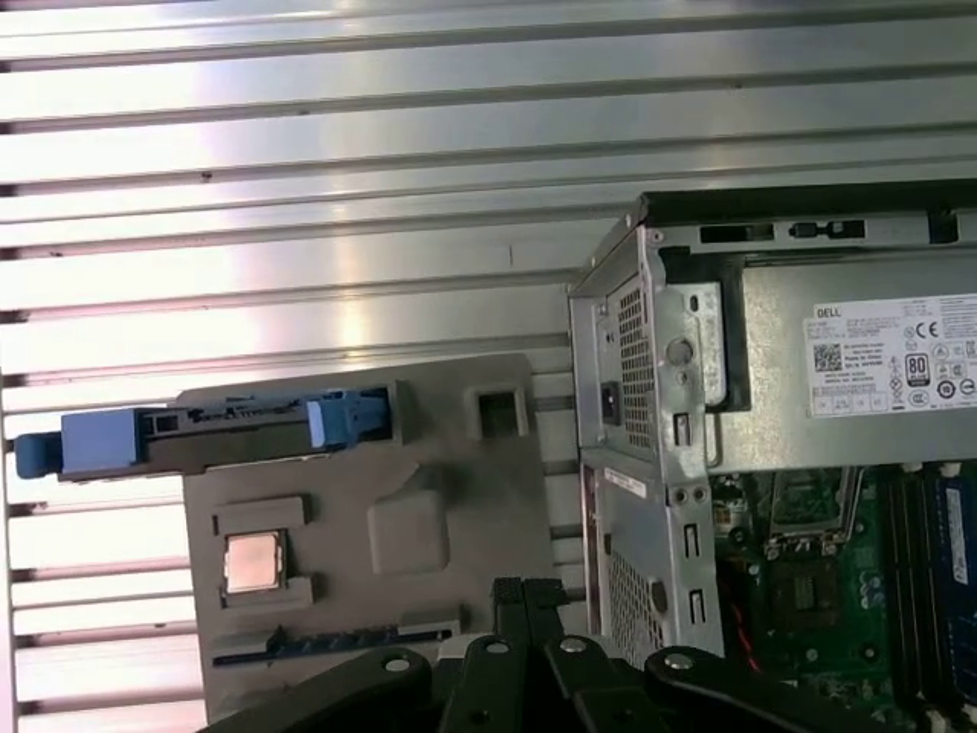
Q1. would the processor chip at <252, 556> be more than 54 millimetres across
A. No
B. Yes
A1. A

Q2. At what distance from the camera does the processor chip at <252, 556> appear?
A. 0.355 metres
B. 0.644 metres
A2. A

